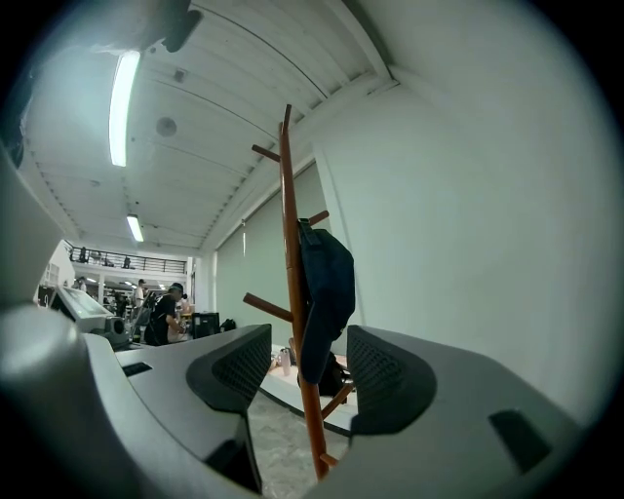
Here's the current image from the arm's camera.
What is the Euclidean distance between the surface at (181, 233) and the coat stand at pixel (292, 263) (cm)? Just the number.

402

I want the one farther from the camera, the coat stand at pixel (292, 263) or the surface at (181, 233).

surface at (181, 233)

does the surface at (338, 118) sit closer to the lens than the surface at (262, 228) does

Yes.

How far is the surface at (288, 365) from where the picture was taken (cm)? Just the number.

122

depth check: the surface at (182, 248) vs the surface at (332, 255), which is farther

surface at (182, 248)

